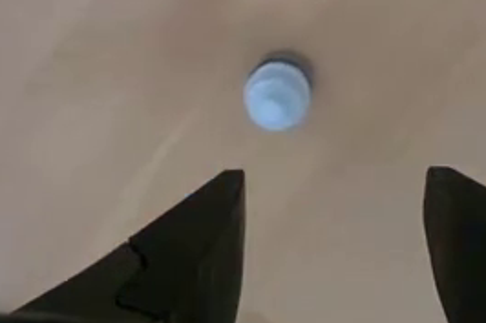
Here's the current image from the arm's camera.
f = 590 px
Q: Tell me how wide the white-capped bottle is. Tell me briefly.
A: Maybe 21 millimetres.
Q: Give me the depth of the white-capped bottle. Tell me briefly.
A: About 184 millimetres from the camera.
